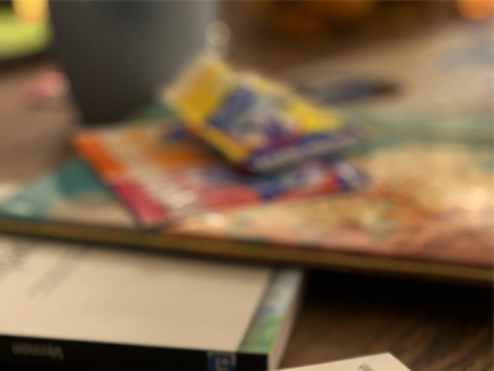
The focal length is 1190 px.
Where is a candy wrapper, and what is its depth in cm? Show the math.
Pixel: (195, 173)
Endpoints: (77, 149), (362, 186)
Apparent size = √((362 - 77)² + (186 - 149)²) = 287 px
Real size ≈ 11.5 cm
Distance = focal length · real size / apparent size = 1190 · 11.5 / 287 = 47.7 cm
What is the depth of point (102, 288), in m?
0.411
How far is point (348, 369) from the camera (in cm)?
34.9
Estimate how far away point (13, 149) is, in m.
0.597
